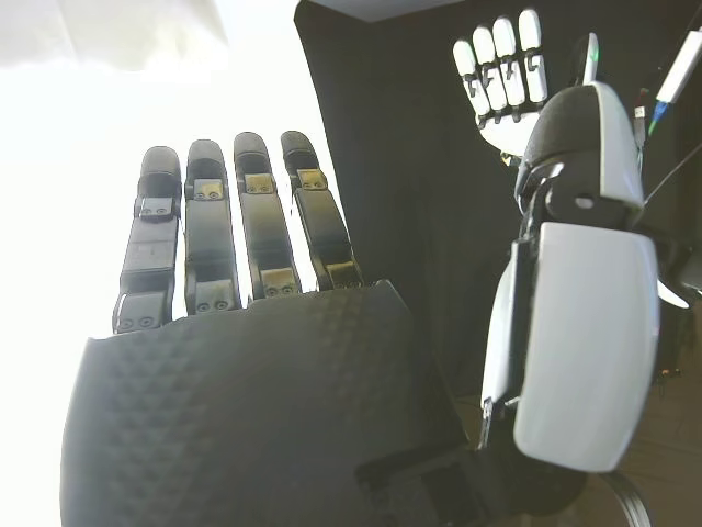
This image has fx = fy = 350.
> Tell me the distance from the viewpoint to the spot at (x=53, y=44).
Estimated at 0.31 metres.
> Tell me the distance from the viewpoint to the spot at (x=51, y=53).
Estimated at 0.31 metres.
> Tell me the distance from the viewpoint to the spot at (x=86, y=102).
Estimated at 0.34 metres.
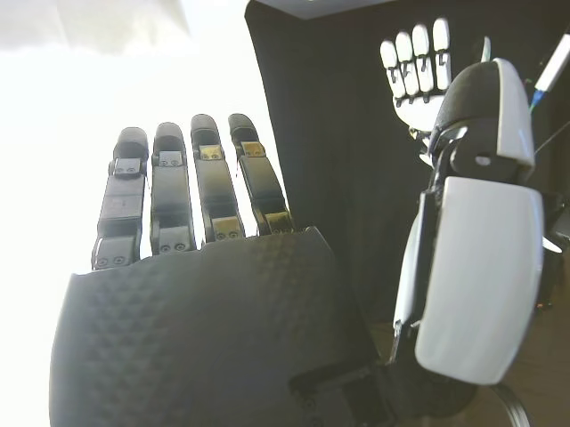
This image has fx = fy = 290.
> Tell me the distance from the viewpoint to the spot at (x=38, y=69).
Estimated at 0.31 metres.
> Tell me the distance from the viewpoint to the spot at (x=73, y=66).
Estimated at 0.33 metres.
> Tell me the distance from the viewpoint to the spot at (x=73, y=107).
Estimated at 0.34 metres.
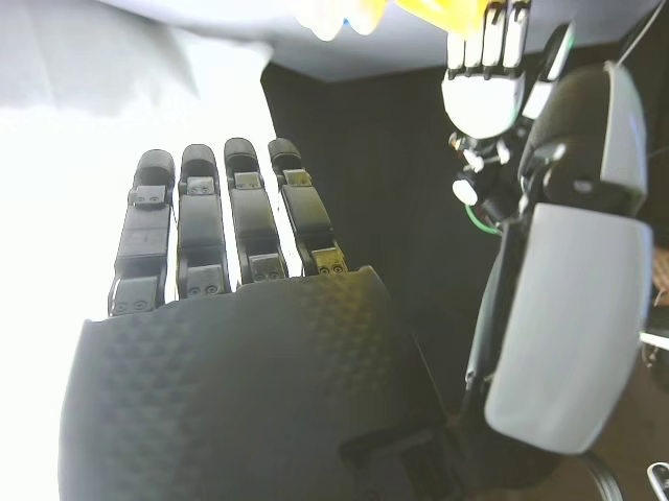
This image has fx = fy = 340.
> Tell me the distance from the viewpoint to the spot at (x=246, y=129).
Estimated at 0.52 metres.
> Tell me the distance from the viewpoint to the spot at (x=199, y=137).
Estimated at 0.47 metres.
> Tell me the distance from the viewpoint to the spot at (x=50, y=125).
Estimated at 0.33 metres.
